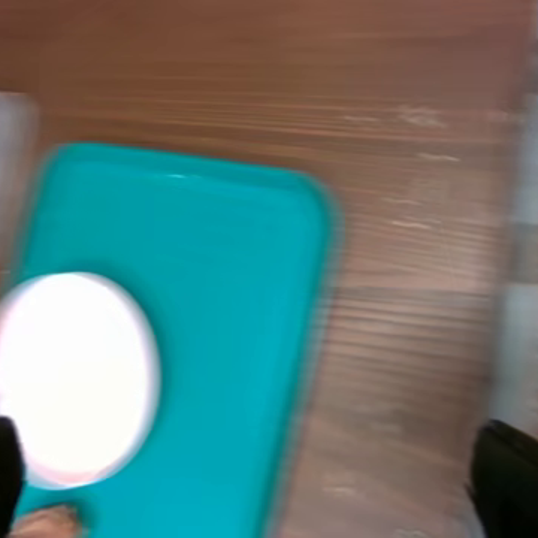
| end effector to the teal tray @ 205,230 axial | 32.2 cm |
| the teal tray @ 205,230 sideways correction | left: 3.7 cm |
